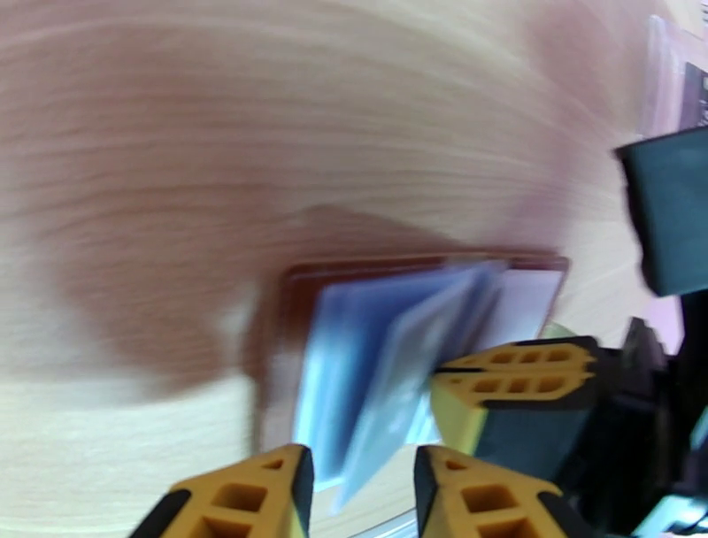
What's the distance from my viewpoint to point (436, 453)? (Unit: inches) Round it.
~3 in.
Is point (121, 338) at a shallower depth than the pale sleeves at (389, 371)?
Yep.
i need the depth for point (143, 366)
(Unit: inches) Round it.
~3 in.
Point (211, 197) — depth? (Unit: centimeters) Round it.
~8 cm.
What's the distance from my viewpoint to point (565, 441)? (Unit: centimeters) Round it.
~9 cm.
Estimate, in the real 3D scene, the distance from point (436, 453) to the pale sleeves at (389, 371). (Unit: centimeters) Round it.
~4 cm.
